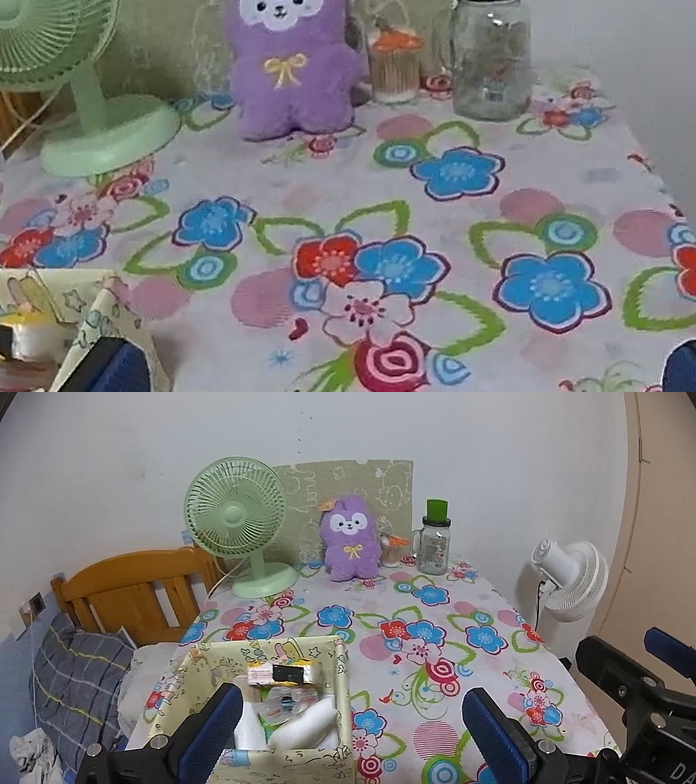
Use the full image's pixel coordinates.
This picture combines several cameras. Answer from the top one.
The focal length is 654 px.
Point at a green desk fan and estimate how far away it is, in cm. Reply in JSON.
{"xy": [30, 31], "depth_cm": 52.1}
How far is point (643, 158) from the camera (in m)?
0.576
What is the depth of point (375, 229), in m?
0.515
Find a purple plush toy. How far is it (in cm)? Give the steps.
Position in the image: (289, 52)
Edge pixels: (229, 43), (345, 31)
Size in the image = √((345 - 229)² + (43 - 31)²) = 117 px
Actual size ≈ 12.3 cm
Distance = focal length × actual size / size in the image = 654 × 12.3 / 117 = 68.8 cm
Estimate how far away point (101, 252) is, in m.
0.514
